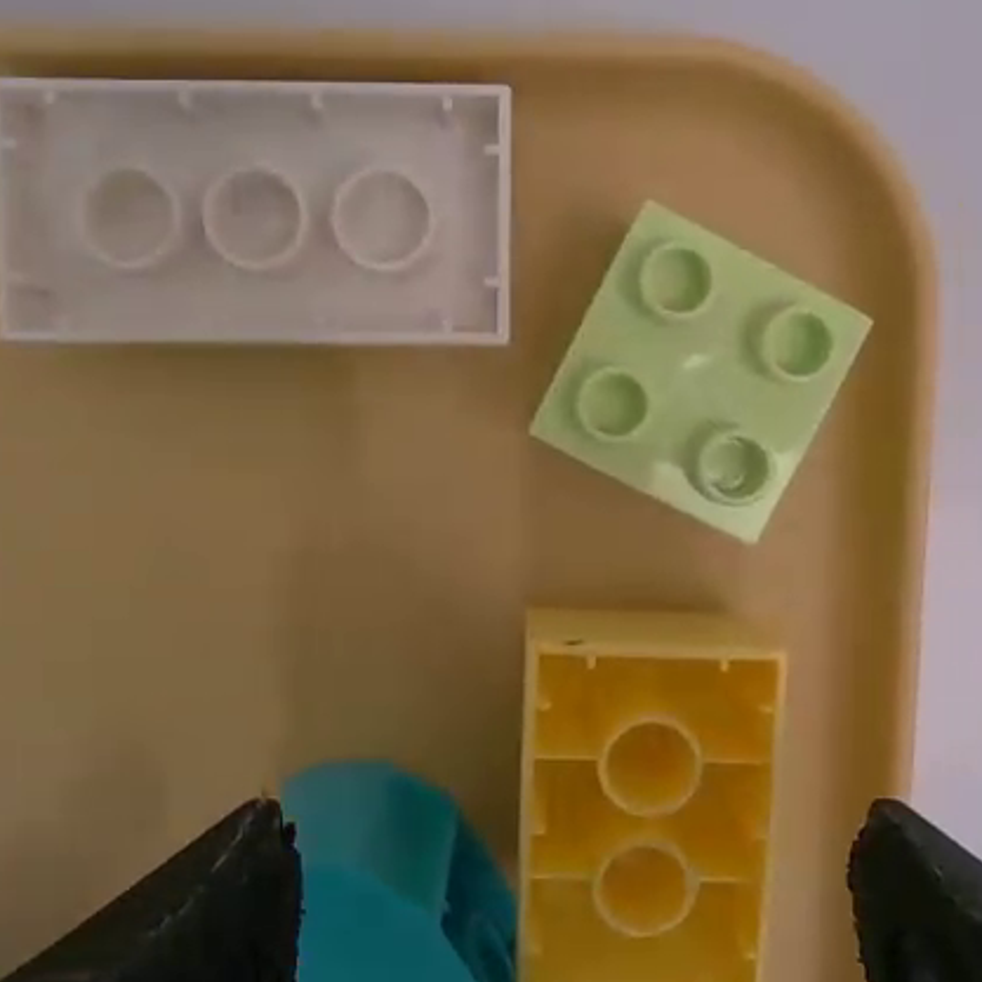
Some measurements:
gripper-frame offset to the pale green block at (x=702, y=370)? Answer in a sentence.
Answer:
Move 0.7 inches right, 1.5 inches up and 1.6 inches forward.
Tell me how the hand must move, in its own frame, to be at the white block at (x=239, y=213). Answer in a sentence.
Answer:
Measured from the fingertips in gripper coordinates, the white block at (x=239, y=213) lies 1.7 inches left, 2.2 inches up and 2.1 inches forward.
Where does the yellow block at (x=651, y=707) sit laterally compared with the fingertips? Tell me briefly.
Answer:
Something like 0.4 inches right.
